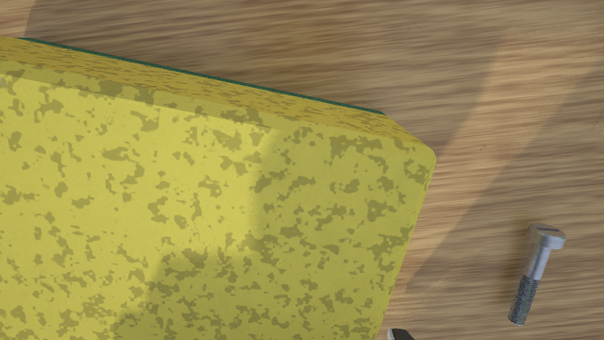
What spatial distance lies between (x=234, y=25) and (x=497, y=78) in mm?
72

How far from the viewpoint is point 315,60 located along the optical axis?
0.305 ft

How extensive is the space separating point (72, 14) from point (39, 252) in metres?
0.061

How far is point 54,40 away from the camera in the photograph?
9.1cm

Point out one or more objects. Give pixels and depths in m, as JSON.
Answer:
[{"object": "sponge", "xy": [193, 204], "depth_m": 0.062}, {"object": "bolt", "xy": [534, 267], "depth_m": 0.106}]

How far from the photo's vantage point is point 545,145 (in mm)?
100

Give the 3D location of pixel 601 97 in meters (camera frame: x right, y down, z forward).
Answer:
(0.082, -0.020, 0.096)

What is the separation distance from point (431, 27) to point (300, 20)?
3.4 cm

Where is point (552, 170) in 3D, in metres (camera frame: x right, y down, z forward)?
(0.074, 0.000, 0.103)

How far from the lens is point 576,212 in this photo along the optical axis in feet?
0.351

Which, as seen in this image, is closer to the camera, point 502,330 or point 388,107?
point 388,107

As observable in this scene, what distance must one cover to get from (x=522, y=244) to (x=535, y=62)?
0.055 metres

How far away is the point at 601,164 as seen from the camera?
10.2 cm

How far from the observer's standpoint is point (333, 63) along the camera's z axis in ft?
0.306

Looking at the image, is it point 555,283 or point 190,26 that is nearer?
point 190,26

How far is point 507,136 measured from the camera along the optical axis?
0.327ft

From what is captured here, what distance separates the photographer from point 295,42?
0.300 ft
